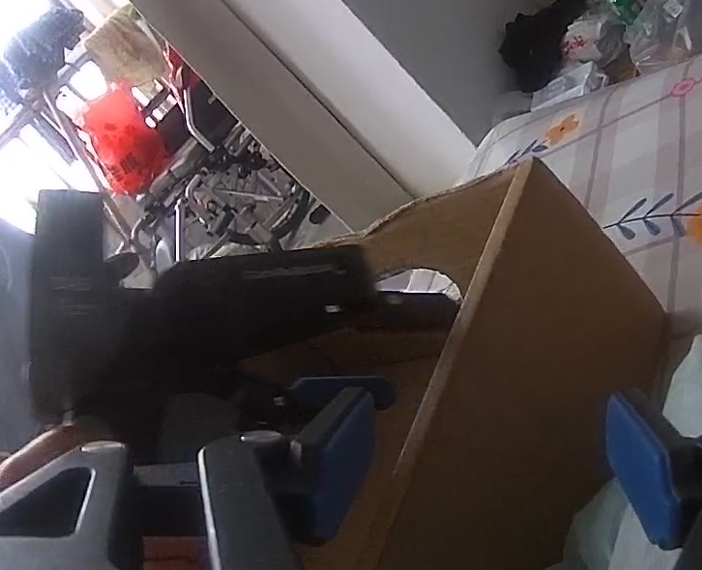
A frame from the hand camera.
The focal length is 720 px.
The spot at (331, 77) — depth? Its depth is about 173.4 cm.
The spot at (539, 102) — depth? Its depth is about 169.2 cm.
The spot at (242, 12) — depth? Its depth is about 168.1 cm.
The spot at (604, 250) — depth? Its depth is about 31.8 cm.
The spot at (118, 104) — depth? Its depth is about 213.7 cm.
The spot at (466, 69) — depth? Its depth is about 172.4 cm.
